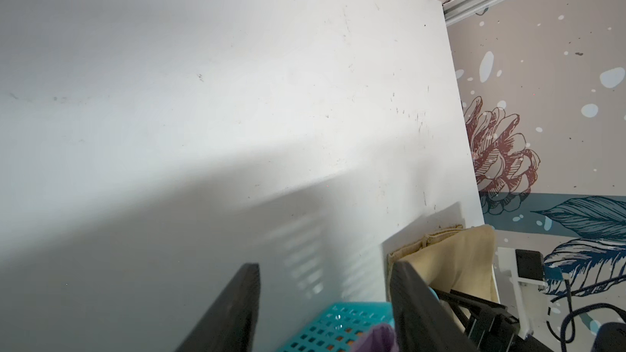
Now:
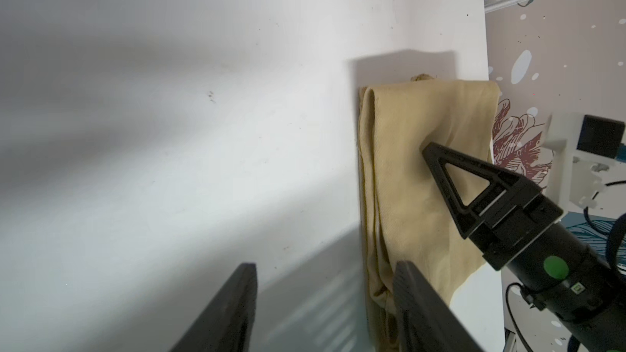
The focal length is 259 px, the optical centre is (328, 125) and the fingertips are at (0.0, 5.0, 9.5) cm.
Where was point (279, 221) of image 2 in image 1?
[251, 165]
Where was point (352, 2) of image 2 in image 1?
[307, 18]
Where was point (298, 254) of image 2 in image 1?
[267, 192]
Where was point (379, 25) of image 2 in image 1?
[332, 34]
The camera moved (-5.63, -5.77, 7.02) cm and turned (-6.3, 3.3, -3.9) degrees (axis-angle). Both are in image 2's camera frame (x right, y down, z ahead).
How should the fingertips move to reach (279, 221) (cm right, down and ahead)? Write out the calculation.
In image 1: (251, 165)
Lens distortion: small
Without the rotation = (251, 165) rotated by (6.3, -3.3, 3.9) degrees = (234, 131)
Disparity in y = 131 - 221 = -90 px
Pixels from centre = 131 - 125 = 6 px
Depth = (focal length * move down - pixels from centre * move ahead) / disparity = (259 * (-5.77) - 6 * 7.02) / (-90) = (-1494.43 - 42.12) / (-90) = -1536.55 / (-90) = 17.1 cm
Right of the camera ~ -3.2 cm
Down from the camera ~ 5.9 cm
From the fingertips = (right, down, depth) - fingertips = (-3.2, 5.9, 17.1) - (0.0, 5.0, 9.5) = (-3.2, 0.9, 7.6) cm
Would closing now pinch that exact spot? no
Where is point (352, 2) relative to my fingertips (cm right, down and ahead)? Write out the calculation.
In image 1: (307, 18)
Lens distortion: small
Without the rotation = (307, 18) rotated by (6.3, -3.3, 3.9) degrees = (299, -20)
Disparity in x = 299 - 352 = -53 px
Pixels from centre = 299 - 328 = -29 px
Depth = (focal length * move right - pixels from centre * move ahead) / disparity = (259 * (-5.63) - (-29) * 7.02) / (-53) = (-1458.17 - (-203.58)) / (-53) = -1254.59 / (-53) = 23.7 cm
Right of the camera ~ 2.2 cm
Down from the camera ~ -10.7 cm
From the fingertips = (right, down, depth) - fingertips = (2.2, -10.7, 23.7) - (0.0, 5.0, 9.5) = (2.2, -15.7, 14.2) cm
Would closing now pinch that exact spot? no
